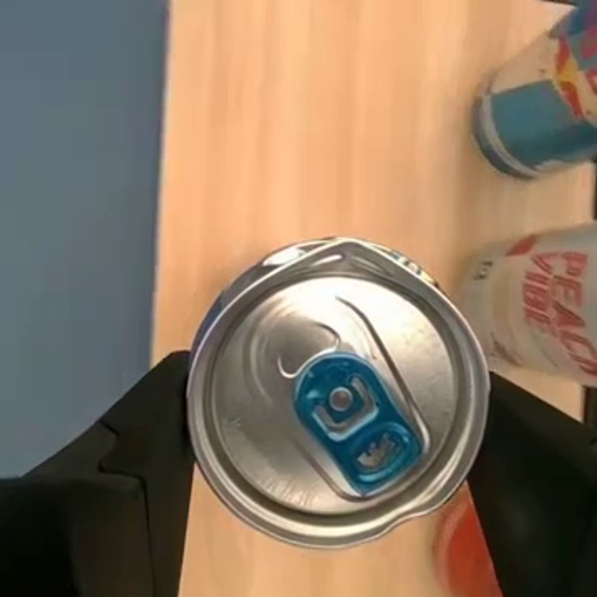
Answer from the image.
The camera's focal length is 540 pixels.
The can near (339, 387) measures 5 centimetres across.
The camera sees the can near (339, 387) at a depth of 9 centimetres.
